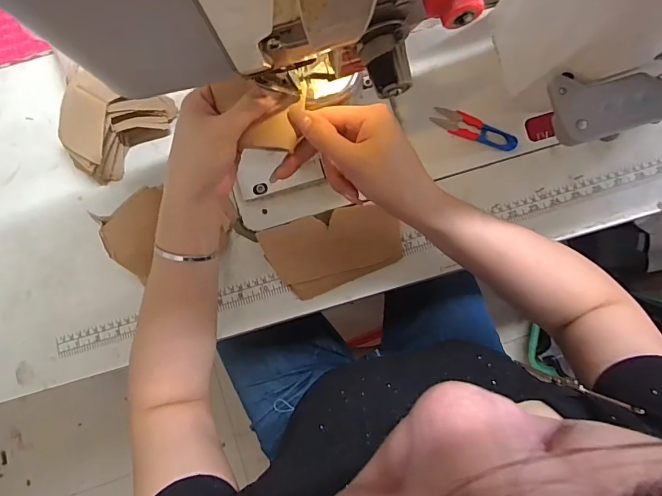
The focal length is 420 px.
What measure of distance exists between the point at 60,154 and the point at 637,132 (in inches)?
27.70

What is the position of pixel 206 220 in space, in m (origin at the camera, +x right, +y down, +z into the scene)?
(-0.106, -0.024, 0.361)

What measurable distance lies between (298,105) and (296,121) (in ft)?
0.05

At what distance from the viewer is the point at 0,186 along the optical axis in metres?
0.54

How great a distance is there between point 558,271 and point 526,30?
0.26 metres

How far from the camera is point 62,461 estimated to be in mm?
1294

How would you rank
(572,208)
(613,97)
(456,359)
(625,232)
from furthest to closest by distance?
(625,232) → (572,208) → (613,97) → (456,359)

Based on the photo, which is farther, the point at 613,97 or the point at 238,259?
the point at 238,259

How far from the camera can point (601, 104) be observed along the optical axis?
16.07 inches

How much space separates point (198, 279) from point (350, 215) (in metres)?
0.19

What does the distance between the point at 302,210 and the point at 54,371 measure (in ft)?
1.14

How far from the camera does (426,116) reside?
508 mm

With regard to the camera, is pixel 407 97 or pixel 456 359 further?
pixel 407 97

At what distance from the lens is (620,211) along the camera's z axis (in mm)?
488

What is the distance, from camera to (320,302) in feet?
1.65

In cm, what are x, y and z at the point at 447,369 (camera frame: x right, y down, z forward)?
(9.3, 9.8, 34.1)

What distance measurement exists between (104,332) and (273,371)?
0.23 metres

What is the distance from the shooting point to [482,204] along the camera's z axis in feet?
1.64

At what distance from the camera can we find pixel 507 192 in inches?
19.69

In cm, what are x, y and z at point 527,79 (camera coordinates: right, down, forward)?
(21.7, -18.7, 46.9)

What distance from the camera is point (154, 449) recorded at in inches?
13.96

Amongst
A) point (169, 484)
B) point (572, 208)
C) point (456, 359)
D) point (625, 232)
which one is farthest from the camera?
point (625, 232)

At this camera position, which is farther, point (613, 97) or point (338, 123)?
point (613, 97)
